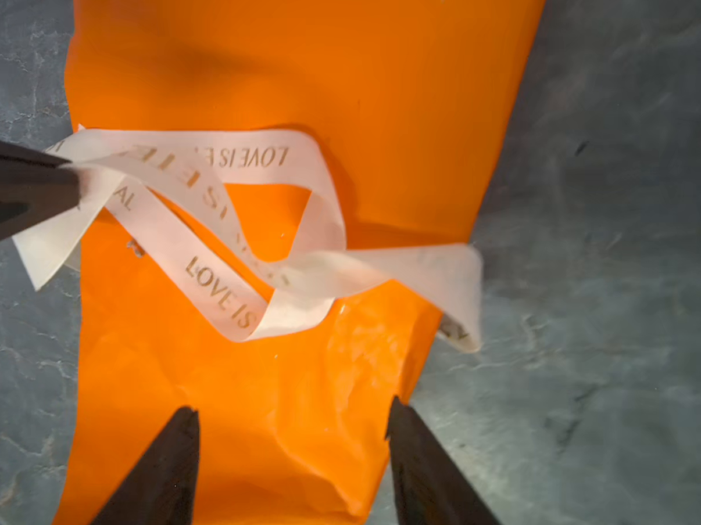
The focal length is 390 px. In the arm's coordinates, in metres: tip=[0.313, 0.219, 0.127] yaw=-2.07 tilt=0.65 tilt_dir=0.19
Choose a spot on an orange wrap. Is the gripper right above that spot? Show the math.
Orange wrap: at (328, 3)
Going straight down, the gripper lands at: (371, 335)
Error right in the picture ≈ -0.016 m
Error up in the picture ≈ 0.135 m
Picture right, in the arm's axes = (cos(yaw), sin(yaw)) = (cos(-2.07), sin(-2.07)) = (-0.479, -0.878)
Picture up, in the arm's axes = (-sin(yaw), cos(yaw)) = (0.878, -0.479)
Move = error right × picture right + error up × picture up = -0.016 × (-0.479, -0.878) + 0.135 × (0.878, -0.479) = (0.126, -0.051) m
New position = tip + move = (0.313, 0.219) + (0.126, -0.051) = (0.439, 0.168) m
Length of the move = √(0.126² + (-0.051)²) = 0.136 m
Lined up (within 0.02 m)? 0.136 ≥ 0.02, so no
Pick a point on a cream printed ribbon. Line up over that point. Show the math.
Cream printed ribbon: at (324, 267)
Going straight down, the gripper lands at: (371, 335)
Error right in the picture ≈ -0.014 m
Error up in the picture ≈ 0.029 m
Picture right, in the arm's axes = (cos(yaw), sin(yaw)) = (cos(-2.07), sin(-2.07)) = (-0.479, -0.878)
Picture up, in the arm's axes = (-sin(yaw), cos(yaw)) = (0.878, -0.479)
Move = error right × picture right + error up × picture up = -0.014 × (-0.479, -0.878) + 0.029 × (0.878, -0.479) = (0.032, -0.002) m
New position = tip + move = (0.313, 0.219) + (0.032, -0.002) = (0.345, 0.217) m
Length of the move = √(0.032² + (-0.002)²) = 0.032 m
Already lined up (within 0.02 m)? 0.032 ≥ 0.02, so no
